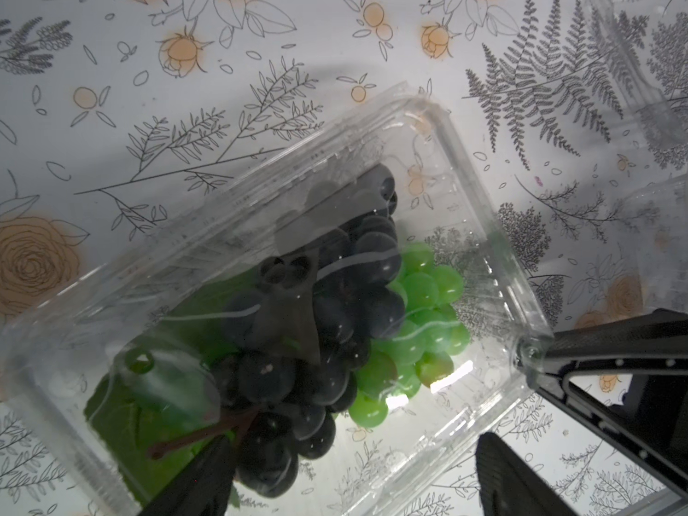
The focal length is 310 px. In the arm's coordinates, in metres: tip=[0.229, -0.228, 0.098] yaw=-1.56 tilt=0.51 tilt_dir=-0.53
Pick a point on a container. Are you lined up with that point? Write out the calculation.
Container: pixel (96, 323)
Where the gripper would land: (332, 407)
Error right in the image ≈ -0.103 m
Error up in the image ≈ 0.025 m
Image right, in the arm's axes = (cos(yaw), sin(yaw)) = (cos(-1.56), sin(-1.56)) = (0.011, -1.000)
Image up, in the arm's axes = (-sin(yaw), cos(yaw)) = (1.000, 0.011)
Move = error right · image right + error up · image up = -0.103 · (0.011, -1.000) + 0.025 · (1.000, 0.011) = (0.024, 0.103) m
Goal = tip + move = (0.229, -0.228) + (0.024, 0.103) = (0.253, -0.125) m
Length of the move = √(0.024² + 0.103²) = 0.106 m
Lined up (within 0.02 m)? 0.106 ≥ 0.02, so no
